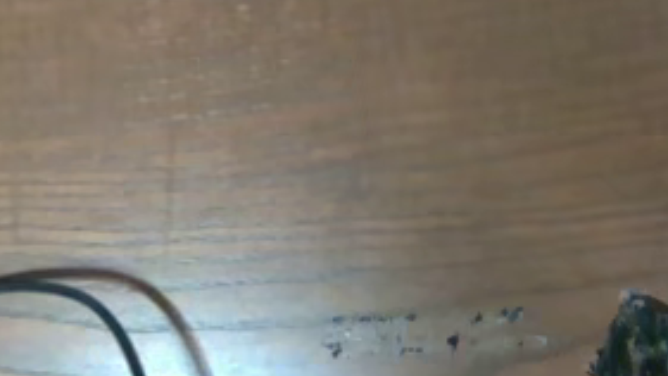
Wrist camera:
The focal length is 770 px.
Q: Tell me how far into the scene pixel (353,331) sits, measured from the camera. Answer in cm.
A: Around 31.7 centimetres.
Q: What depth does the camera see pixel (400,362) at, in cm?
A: Estimated at 31.9 centimetres.
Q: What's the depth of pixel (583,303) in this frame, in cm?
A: Its depth is about 31.4 centimetres.
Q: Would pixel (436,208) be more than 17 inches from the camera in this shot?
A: No
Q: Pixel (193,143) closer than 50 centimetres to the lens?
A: Yes
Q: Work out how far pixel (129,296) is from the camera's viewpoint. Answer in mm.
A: It's 318 millimetres away.
